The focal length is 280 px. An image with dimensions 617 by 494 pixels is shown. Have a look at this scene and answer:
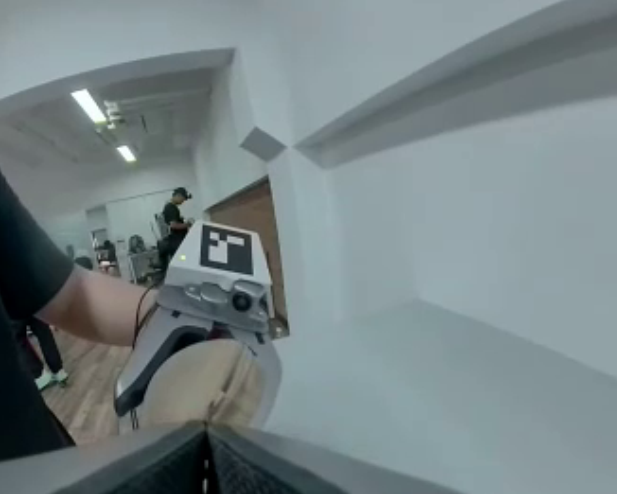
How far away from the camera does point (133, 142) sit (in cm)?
430.6

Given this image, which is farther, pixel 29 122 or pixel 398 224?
pixel 29 122

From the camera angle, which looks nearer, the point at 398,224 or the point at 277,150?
the point at 398,224

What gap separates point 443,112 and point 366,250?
728 millimetres

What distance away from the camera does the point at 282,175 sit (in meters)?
1.75

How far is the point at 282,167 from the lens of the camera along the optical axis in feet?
5.61

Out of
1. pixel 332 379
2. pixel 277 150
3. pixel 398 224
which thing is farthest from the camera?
pixel 277 150

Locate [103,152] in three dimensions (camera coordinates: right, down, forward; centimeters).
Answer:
(-344.7, -182.9, 409.0)

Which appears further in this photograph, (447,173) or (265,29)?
(265,29)

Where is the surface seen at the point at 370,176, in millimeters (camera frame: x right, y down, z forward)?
(277, -309, 1329)

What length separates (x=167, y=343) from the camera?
0.18 meters

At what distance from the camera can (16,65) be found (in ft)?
3.18

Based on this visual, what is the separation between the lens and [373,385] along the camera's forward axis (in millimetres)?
664

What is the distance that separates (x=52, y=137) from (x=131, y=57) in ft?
12.64

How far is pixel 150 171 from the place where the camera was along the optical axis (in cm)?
451.8

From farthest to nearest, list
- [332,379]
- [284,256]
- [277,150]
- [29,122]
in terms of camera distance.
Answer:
[29,122]
[284,256]
[277,150]
[332,379]

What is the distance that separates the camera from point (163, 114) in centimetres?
392.1

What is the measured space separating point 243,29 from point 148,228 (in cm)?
390.6

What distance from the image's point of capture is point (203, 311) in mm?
211

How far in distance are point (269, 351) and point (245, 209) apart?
3.49 metres

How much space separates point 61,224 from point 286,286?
4.50 m

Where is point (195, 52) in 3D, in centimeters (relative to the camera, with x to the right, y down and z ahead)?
(-56.1, -115.6, 143.6)

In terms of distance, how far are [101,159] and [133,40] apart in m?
3.86
